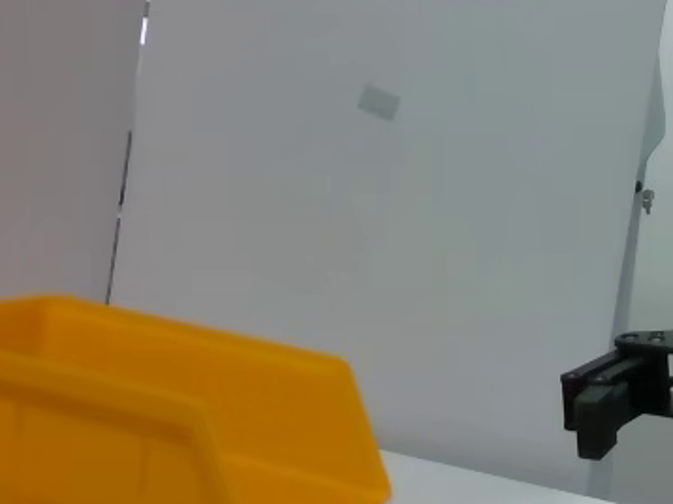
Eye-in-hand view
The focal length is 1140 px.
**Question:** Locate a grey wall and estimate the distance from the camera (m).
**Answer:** (397, 53), 0.879 metres

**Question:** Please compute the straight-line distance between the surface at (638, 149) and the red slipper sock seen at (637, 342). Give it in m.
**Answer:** Not visible.

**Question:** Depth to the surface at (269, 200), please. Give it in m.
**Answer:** 0.914

